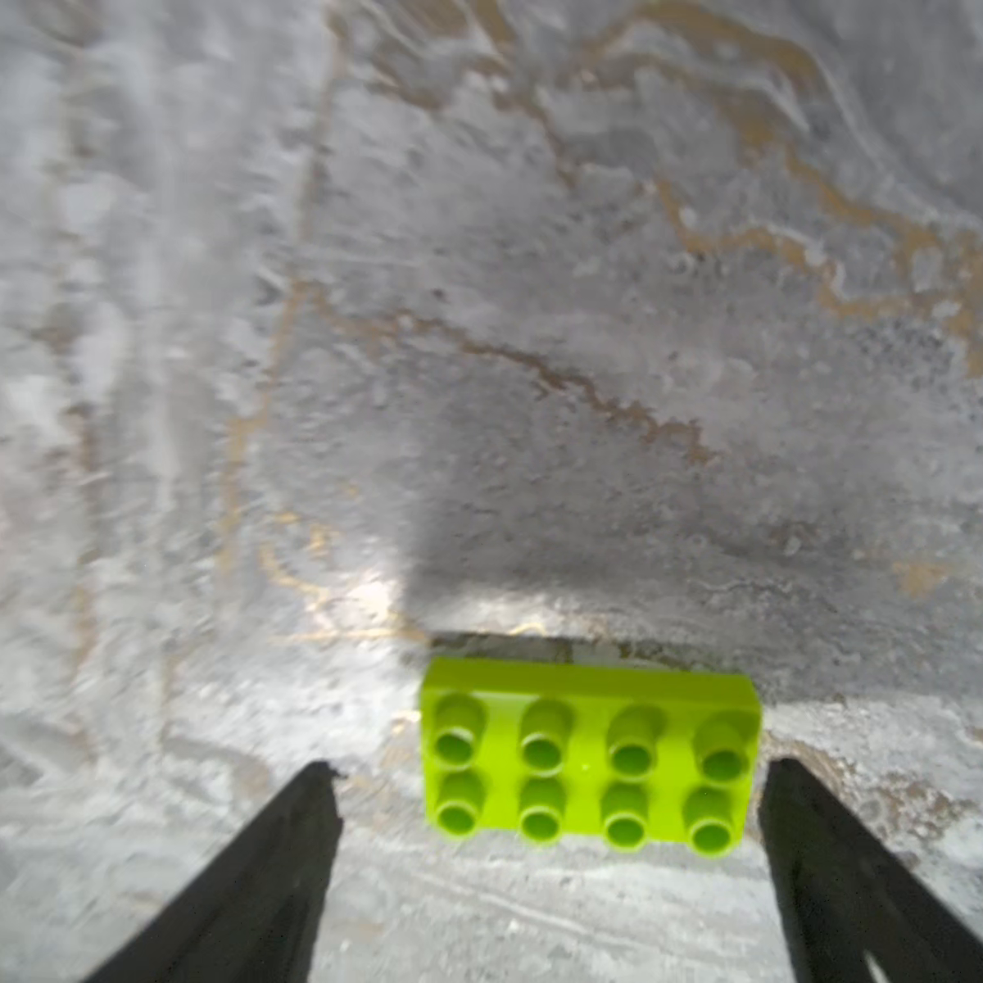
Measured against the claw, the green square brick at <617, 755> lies right.
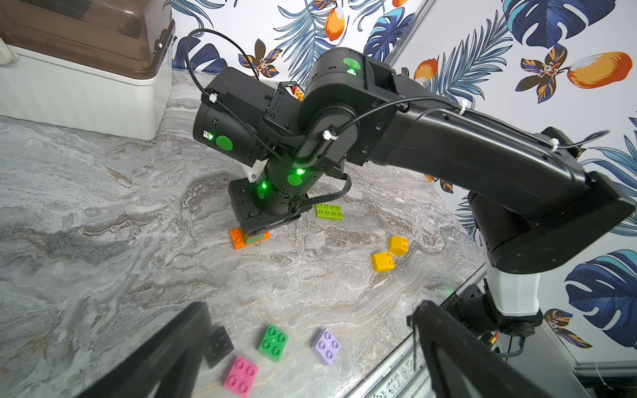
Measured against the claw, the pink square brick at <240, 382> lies left.
